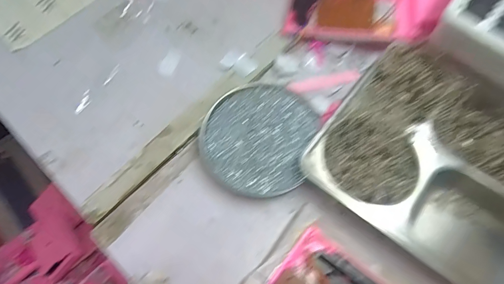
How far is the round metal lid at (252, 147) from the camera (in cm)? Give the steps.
Edge pixels: (200, 127), (320, 127)
Actual size ≈ 13.9 cm
Size in the image = 320 - 200 = 120 px
Focal length ≈ 320 px
Depth = focal length × actual size / size in the image = 320 × 13.9 / 120 = 37.1 cm
